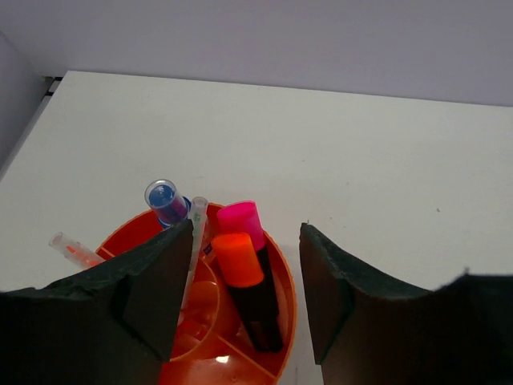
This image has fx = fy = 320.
Find: distance between gripper tips and the blue-capped marker. (in m)
0.048 m

How far are the fingers' ends from the orange-tipped highlighter at x=234, y=249? (in m)
0.049 m

Which direction, left or right, aligns the end effector with the round orange plastic organiser cup?
Left

